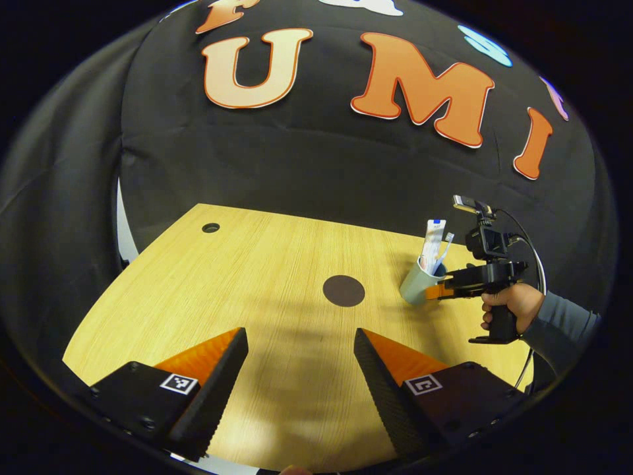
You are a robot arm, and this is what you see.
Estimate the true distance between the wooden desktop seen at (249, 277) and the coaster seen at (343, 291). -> around 8.2 in
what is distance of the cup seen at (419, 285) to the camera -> around 15.5 in
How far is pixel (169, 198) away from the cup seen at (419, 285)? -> around 32.1 in
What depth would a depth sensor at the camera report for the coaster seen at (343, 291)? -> around 17.4 in
